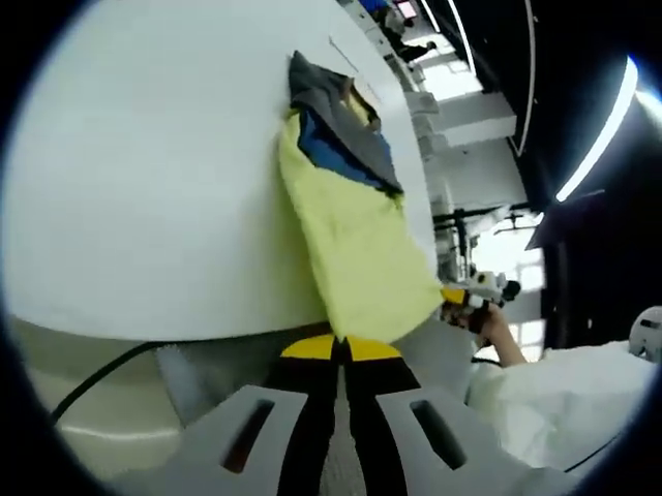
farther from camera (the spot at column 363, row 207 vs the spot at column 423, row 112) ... spot at column 423, row 112
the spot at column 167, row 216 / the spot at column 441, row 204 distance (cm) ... 248
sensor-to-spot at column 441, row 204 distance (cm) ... 222
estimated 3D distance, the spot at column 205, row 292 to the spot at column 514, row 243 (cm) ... 508
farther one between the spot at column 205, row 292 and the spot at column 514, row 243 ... spot at column 514, row 243
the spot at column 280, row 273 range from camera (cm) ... 19
